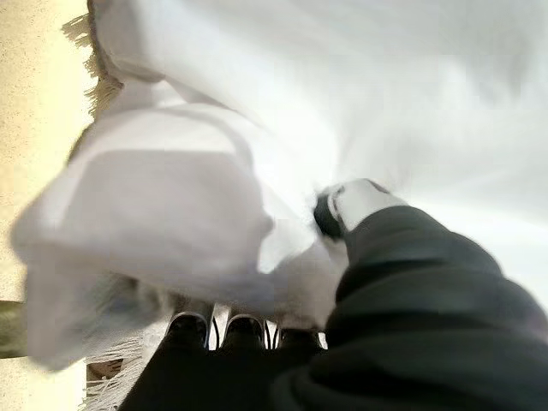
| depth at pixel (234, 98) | 101 mm |
